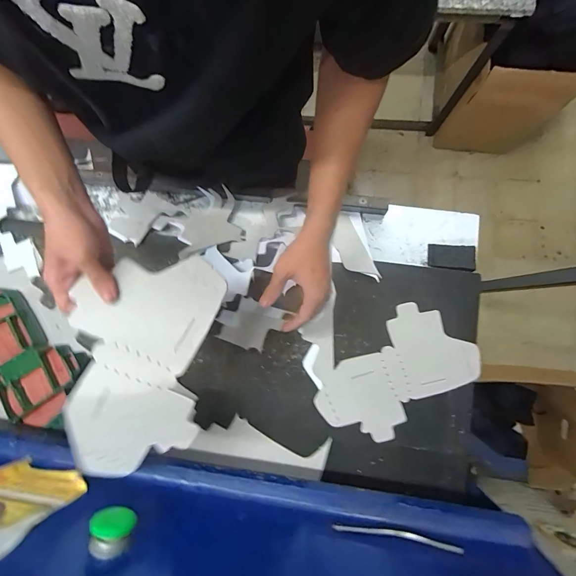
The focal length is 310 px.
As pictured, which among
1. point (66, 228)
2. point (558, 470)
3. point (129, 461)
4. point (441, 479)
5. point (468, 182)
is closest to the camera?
point (66, 228)

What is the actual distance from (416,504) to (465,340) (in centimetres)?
27.5

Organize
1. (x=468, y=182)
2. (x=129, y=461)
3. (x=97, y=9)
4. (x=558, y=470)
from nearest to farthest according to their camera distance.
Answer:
(x=97, y=9)
(x=129, y=461)
(x=558, y=470)
(x=468, y=182)

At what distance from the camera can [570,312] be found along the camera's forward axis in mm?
1496

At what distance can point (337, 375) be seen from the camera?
562 mm

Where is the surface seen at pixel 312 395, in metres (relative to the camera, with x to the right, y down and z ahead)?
(0.044, 0.191, 0.559)

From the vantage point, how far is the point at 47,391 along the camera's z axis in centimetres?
55.7

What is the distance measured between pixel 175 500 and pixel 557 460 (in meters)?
1.58

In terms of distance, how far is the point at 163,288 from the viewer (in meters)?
0.38

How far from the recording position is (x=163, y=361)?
36.7cm

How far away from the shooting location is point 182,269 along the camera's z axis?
1.284ft

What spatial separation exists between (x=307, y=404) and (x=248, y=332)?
0.541ft

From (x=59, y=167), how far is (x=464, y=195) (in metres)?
1.79

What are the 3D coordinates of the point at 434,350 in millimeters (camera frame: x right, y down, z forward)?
(259, 111, 557)

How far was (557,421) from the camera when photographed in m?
1.33

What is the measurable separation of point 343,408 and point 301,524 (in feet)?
0.64

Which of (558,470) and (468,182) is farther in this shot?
(468,182)

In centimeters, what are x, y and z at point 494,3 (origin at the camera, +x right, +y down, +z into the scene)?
(62.6, -86.5, 95.4)

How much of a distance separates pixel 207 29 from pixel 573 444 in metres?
1.81

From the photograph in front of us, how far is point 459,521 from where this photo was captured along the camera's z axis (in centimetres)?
40.2

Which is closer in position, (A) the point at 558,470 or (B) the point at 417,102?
(A) the point at 558,470

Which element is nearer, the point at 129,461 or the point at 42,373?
the point at 129,461

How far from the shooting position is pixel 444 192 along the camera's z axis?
1.68 m
